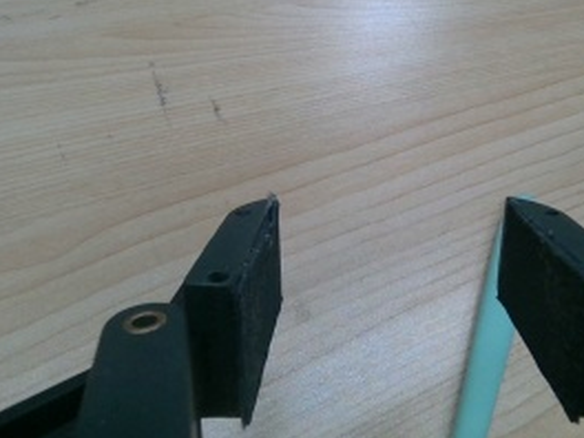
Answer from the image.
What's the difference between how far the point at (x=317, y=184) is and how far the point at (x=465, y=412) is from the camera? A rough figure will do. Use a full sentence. Taking the point at (x=465, y=412) as the reference, the point at (x=317, y=184) is farther away by 2 in.
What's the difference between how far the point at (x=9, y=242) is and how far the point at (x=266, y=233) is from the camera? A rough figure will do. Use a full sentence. Taking the point at (x=266, y=233) as the reference, the point at (x=9, y=242) is farther away by 3 in.
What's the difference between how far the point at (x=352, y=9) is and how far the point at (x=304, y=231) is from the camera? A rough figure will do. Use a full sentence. Taking the point at (x=304, y=231) as the reference, the point at (x=352, y=9) is farther away by 3 in.
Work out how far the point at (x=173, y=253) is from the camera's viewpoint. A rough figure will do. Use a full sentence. In this image, the depth of the point at (x=173, y=253) is roughly 7 in.
